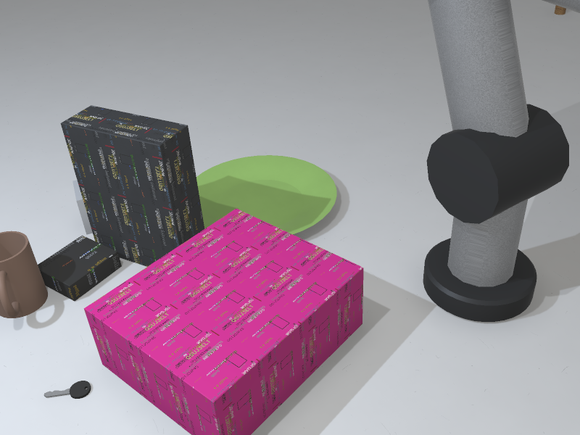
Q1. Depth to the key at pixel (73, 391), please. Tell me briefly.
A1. About 70.3 centimeters from the camera.

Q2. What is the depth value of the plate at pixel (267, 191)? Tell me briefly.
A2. Estimated at 102.1 centimeters.

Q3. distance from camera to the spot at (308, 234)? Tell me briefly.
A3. Estimated at 92.7 centimeters.

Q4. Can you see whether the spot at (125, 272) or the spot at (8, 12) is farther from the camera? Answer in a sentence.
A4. The spot at (8, 12) is more distant.

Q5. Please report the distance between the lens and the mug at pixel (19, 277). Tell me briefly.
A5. Estimated at 78.3 centimeters.

